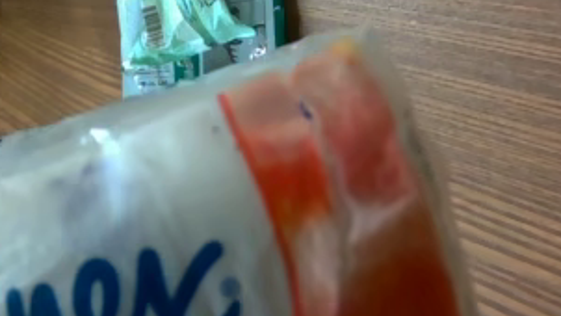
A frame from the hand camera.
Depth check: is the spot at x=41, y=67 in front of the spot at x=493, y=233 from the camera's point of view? no
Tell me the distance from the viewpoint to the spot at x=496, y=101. about 27.7 centimeters
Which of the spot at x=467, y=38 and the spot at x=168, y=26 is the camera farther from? the spot at x=168, y=26
